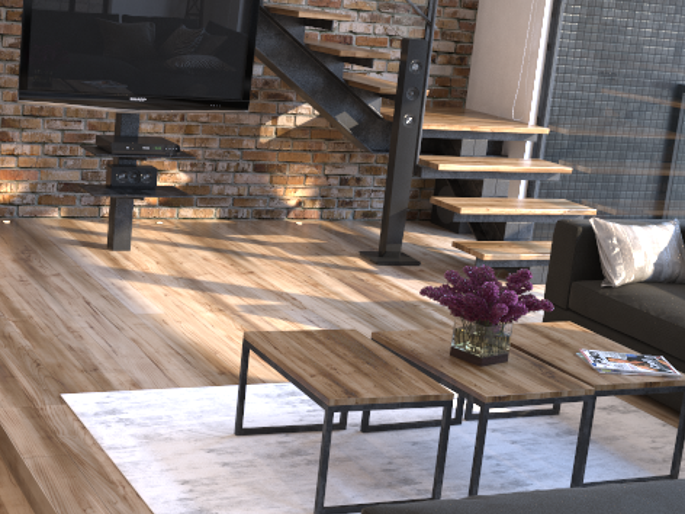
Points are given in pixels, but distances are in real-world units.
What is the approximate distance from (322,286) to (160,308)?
1.01 metres

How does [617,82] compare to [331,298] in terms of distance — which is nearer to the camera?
[331,298]

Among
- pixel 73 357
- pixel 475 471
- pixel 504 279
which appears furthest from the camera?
pixel 504 279

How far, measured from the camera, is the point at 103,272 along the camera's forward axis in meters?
6.15

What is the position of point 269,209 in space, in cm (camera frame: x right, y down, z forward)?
(-45, -29, 787)

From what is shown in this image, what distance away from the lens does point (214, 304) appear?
5.79 metres

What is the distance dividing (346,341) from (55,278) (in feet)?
7.43

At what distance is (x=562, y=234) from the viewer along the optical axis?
5.47 meters

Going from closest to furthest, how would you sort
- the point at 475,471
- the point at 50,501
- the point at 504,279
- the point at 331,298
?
the point at 50,501 < the point at 475,471 < the point at 331,298 < the point at 504,279

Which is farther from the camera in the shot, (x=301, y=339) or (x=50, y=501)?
(x=301, y=339)

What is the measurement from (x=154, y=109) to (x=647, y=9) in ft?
8.73

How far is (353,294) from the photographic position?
20.5 feet

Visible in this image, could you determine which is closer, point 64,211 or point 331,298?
point 331,298

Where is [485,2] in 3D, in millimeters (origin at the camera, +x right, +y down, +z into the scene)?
(888, -1591, 8135)

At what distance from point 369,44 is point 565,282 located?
294 centimetres

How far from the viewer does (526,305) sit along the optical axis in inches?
159

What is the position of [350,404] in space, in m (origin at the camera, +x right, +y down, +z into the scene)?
(0.02, 0.41, 3.58)

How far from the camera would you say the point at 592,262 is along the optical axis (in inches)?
215

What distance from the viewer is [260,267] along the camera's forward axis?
6591mm

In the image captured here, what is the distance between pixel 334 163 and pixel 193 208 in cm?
96

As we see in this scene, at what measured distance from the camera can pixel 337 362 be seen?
12.8 feet

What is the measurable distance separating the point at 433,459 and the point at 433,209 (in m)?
4.28

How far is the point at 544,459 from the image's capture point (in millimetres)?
4289
